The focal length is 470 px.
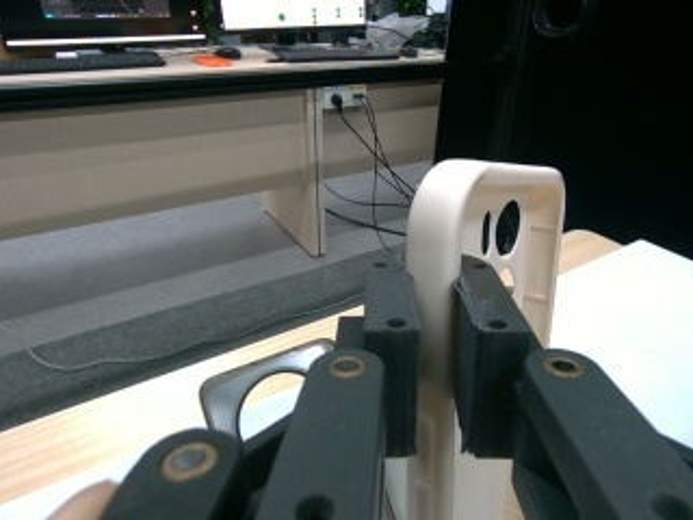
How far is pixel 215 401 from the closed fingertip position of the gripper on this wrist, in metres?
0.172

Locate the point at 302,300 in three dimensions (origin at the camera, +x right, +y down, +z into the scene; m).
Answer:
(-0.155, 0.144, 1.711)

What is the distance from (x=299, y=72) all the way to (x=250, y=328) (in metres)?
0.811

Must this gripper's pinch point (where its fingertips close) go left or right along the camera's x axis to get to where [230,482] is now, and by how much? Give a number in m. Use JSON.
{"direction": "left", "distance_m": 0.032}

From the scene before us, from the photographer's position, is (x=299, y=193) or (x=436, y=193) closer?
(x=436, y=193)

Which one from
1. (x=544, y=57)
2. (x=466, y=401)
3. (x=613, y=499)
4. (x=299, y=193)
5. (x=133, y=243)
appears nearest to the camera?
(x=613, y=499)

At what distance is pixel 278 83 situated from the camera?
1.211m

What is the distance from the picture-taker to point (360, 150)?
1.806m

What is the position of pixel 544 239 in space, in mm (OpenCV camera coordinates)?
(75, -8, 173)

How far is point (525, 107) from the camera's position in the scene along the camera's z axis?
1386 mm

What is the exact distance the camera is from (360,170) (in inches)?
73.08

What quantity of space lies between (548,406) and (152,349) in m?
1.586

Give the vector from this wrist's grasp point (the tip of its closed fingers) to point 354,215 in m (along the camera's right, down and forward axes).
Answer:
(0.023, -0.225, 2.203)

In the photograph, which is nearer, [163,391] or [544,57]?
[163,391]

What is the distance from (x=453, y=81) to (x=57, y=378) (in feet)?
4.769

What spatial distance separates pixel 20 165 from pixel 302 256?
0.973 metres

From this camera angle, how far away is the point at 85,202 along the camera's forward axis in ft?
4.870

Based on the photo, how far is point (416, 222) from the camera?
0.097m

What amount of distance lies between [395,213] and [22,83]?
1.582m

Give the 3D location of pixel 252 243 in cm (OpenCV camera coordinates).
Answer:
(-40.4, -7.1, 208.8)

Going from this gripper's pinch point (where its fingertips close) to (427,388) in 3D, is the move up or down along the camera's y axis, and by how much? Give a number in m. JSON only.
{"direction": "down", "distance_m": 0.019}

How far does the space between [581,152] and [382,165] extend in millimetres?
790

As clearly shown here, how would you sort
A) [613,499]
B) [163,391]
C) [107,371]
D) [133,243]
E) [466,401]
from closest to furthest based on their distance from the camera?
[613,499] < [466,401] < [163,391] < [107,371] < [133,243]

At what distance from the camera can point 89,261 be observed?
198.1 centimetres

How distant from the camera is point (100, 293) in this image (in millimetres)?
1774

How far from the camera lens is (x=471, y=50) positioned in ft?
4.490

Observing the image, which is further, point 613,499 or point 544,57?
point 544,57
